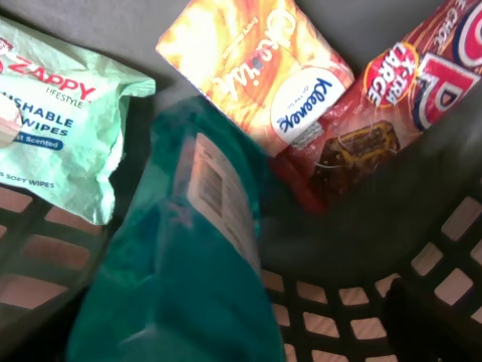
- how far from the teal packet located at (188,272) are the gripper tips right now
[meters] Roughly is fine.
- 0.04 m
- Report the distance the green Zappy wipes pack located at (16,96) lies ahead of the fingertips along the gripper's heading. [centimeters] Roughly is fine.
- 6 cm
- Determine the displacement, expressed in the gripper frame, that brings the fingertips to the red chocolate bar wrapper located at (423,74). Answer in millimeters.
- right by 89 mm, up by 49 mm, forward by 97 mm
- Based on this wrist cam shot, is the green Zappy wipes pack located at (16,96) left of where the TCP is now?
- yes
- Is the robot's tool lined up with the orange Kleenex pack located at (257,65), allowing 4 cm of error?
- no
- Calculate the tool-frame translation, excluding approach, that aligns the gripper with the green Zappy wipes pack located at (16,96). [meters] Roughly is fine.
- left by 0.09 m, up by 0.05 m
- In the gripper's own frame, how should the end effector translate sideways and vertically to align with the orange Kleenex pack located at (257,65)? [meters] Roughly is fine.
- right by 0.01 m, up by 0.05 m
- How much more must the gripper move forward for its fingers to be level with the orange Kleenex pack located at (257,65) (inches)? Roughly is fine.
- 3 in
